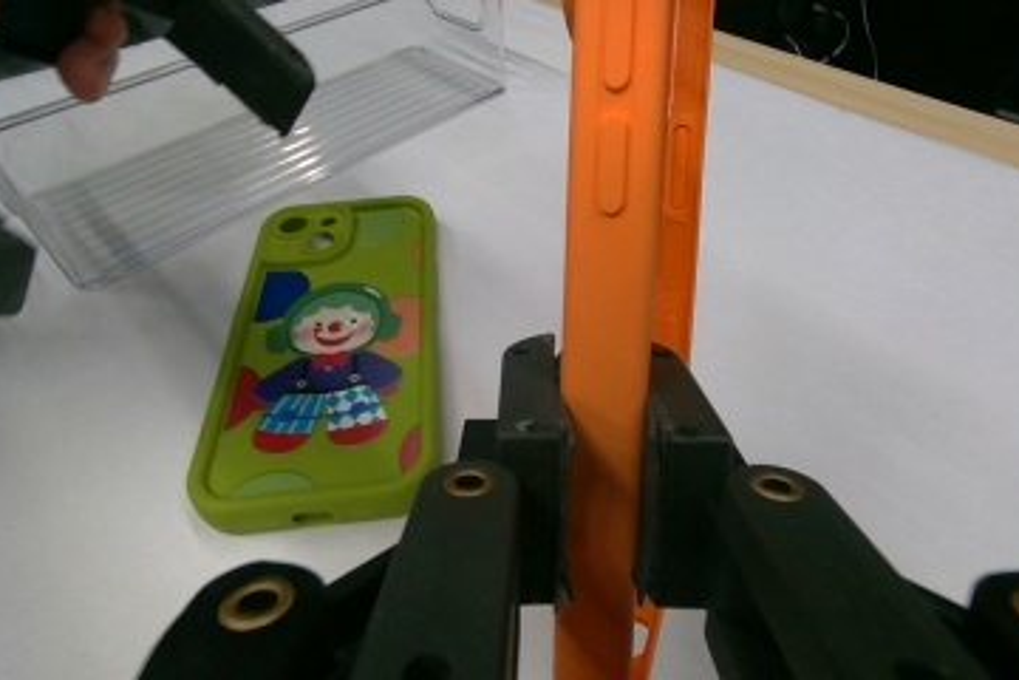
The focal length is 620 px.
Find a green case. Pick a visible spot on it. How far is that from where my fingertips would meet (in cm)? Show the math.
Where the fingertips would meet: pixel (574, 375), depth ≈ 11.2 cm
Green case: pixel (315, 454), depth ≈ 18.9 cm
Ahead = object depth - fingertip depth = 18.9 - 11.2 = 7.7 cm
Right of the fingertips ≈ -7.4 cm
Down from the fingertips ≈ 2.9 cm
Total distance = sqrt(ahead^2 + right^2 + down^2) = sqrt(7.7^2 + (-7.4)^2 + 2.9^2) = 11.1 cm
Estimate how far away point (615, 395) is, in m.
0.079
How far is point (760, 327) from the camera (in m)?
0.235
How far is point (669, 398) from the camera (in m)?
0.082
